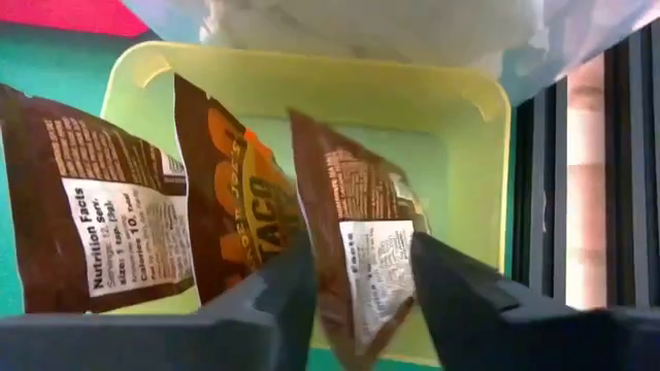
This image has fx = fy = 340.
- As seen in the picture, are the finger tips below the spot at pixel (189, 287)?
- no
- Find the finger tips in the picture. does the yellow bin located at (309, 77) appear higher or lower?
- higher
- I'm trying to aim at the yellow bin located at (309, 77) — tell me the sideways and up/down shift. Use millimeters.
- 24 millimetres to the left, 49 millimetres up
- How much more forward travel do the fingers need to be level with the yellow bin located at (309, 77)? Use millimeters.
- 95 millimetres
